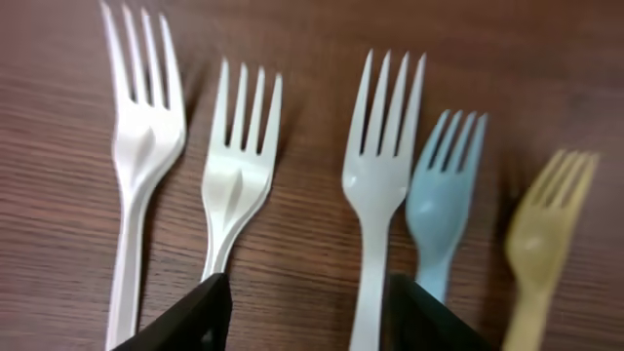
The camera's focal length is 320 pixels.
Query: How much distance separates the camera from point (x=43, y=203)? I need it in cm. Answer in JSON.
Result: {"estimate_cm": 12.8}
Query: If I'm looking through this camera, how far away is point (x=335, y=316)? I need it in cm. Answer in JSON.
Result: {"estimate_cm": 13.8}
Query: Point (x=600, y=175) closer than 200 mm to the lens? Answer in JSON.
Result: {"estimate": true}
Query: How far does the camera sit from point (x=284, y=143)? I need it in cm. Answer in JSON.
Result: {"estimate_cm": 12.8}
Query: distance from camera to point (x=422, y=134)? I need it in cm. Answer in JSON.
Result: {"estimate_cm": 12.9}
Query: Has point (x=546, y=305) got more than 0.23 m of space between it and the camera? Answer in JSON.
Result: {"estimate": false}
